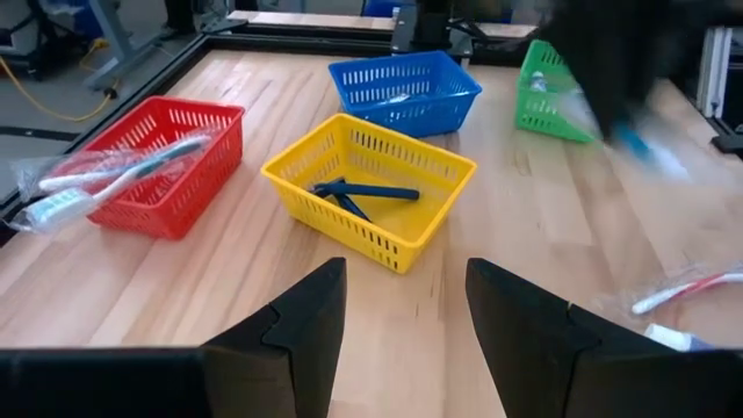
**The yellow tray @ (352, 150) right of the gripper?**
no

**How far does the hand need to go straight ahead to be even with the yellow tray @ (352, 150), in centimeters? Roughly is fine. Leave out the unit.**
29

